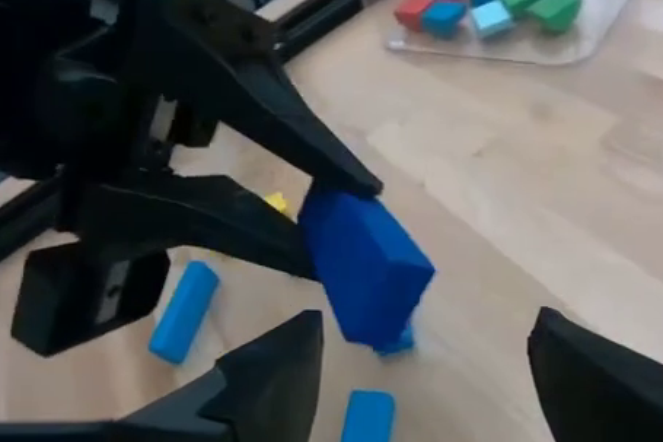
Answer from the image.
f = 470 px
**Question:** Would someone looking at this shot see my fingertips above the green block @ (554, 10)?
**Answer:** no

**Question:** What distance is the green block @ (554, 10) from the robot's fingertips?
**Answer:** 40.2 cm

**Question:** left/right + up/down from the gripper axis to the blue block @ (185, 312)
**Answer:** 16.3 cm to the left, 11.6 cm down

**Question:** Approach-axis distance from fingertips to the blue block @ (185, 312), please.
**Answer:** 21.8 cm

